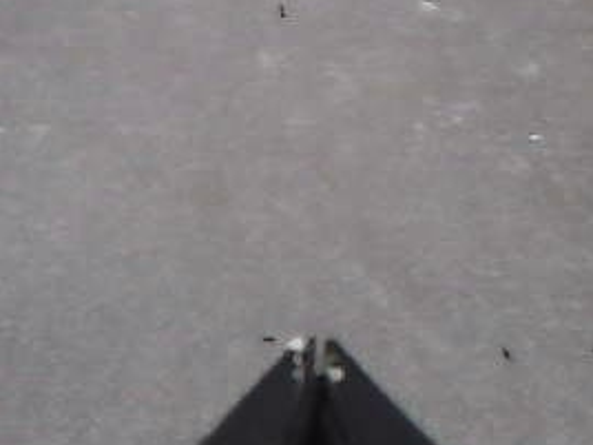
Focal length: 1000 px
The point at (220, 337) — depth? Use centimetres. 31.5
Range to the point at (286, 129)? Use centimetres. 41.9
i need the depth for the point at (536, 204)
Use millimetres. 378
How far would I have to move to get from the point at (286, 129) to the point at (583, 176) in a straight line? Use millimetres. 122
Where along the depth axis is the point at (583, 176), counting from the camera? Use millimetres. 395
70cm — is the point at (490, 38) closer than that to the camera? yep
